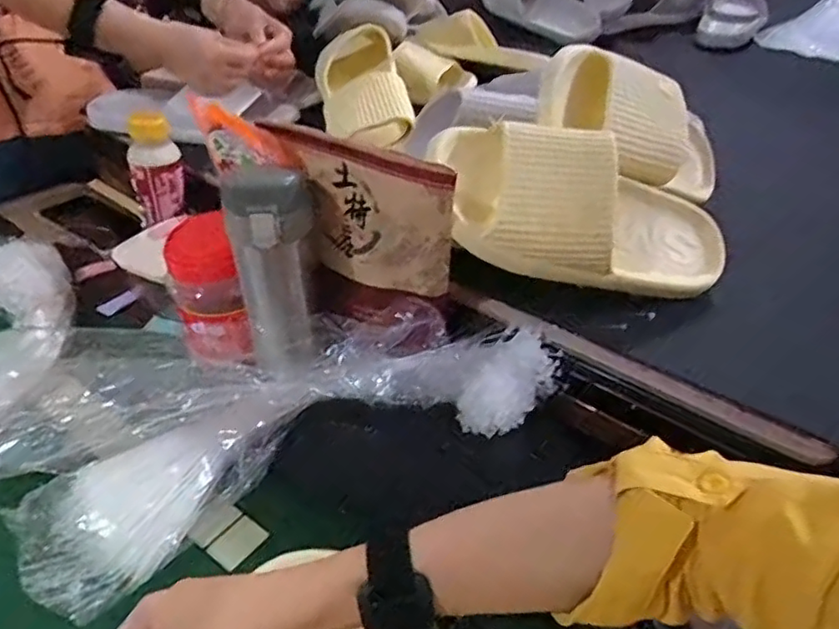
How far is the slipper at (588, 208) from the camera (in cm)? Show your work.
Edge pixels: (453, 196), (724, 238)
Actual size across the line of sight ≈ 21.7 cm
Size in pixels = √((724 - 453)² + (238 - 196)²) = 274 px
Focal length ≈ 630 px
Depth = focal length × actual size / size in pixels = 630 × 21.7 / 274 = 49.9 cm
